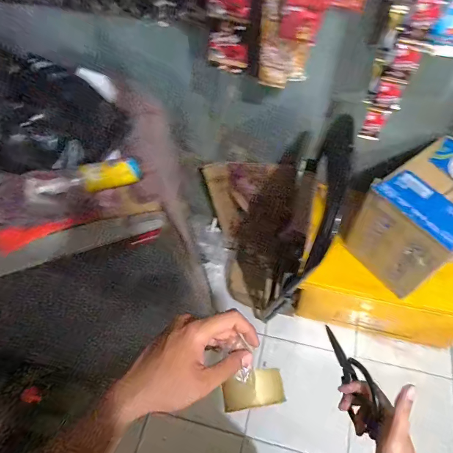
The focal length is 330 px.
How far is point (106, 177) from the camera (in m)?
0.594
